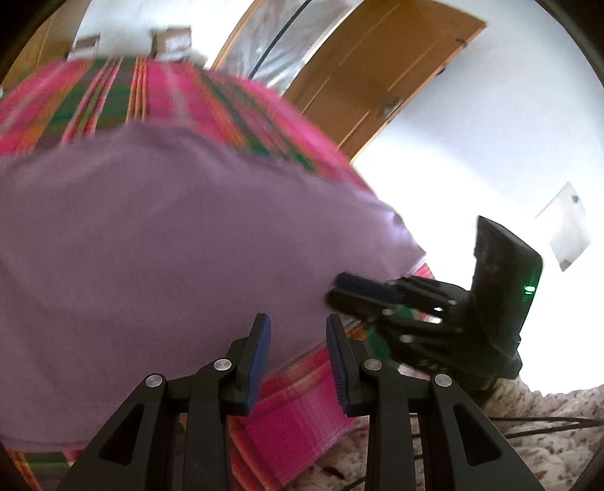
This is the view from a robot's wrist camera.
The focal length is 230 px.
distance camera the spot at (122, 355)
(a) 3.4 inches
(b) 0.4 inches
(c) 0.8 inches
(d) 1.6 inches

a

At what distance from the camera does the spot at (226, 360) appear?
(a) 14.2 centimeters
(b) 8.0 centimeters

b

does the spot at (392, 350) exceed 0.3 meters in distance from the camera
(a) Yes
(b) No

b

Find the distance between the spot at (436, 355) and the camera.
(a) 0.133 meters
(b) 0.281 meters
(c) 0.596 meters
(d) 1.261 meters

a

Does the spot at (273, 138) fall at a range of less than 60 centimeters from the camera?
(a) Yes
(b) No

a

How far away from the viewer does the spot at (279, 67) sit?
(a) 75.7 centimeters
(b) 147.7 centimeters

b

